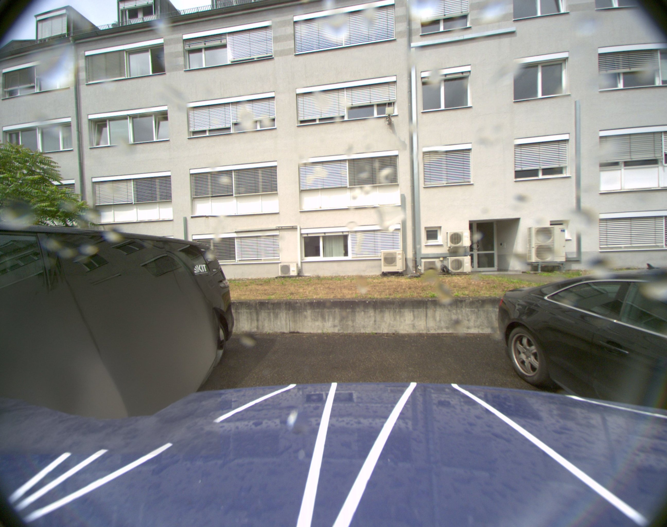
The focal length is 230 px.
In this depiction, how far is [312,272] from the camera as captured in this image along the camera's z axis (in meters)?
10.3

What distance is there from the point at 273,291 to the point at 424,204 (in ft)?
22.4

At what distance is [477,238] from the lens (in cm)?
1088

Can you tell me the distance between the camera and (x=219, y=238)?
35.2 feet

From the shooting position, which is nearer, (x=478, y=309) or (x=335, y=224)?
(x=478, y=309)

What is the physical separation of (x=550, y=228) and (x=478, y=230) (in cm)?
369

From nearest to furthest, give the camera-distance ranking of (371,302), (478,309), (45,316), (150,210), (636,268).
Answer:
(45,316)
(478,309)
(371,302)
(636,268)
(150,210)

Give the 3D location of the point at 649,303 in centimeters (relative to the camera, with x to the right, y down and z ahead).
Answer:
(229, 27, 171)

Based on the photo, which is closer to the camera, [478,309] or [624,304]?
[624,304]

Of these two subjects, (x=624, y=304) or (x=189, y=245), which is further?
(x=189, y=245)

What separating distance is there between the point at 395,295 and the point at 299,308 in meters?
2.45

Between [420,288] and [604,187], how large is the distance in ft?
28.4

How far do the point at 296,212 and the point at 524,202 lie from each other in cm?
908

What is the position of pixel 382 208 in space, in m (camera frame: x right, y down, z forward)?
(2.02, -2.42, 9.84)

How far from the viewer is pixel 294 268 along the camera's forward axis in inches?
392

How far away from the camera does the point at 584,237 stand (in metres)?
8.84

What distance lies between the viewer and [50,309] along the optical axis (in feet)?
5.66

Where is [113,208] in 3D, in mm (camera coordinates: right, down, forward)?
(-10917, -2871, 11573)

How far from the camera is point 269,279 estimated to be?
10.5 meters

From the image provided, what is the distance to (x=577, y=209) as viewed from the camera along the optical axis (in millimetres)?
8801

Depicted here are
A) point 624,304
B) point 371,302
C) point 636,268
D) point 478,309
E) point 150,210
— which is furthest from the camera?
point 150,210

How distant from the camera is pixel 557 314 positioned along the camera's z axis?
241 centimetres

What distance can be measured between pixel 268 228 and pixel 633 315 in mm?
10326
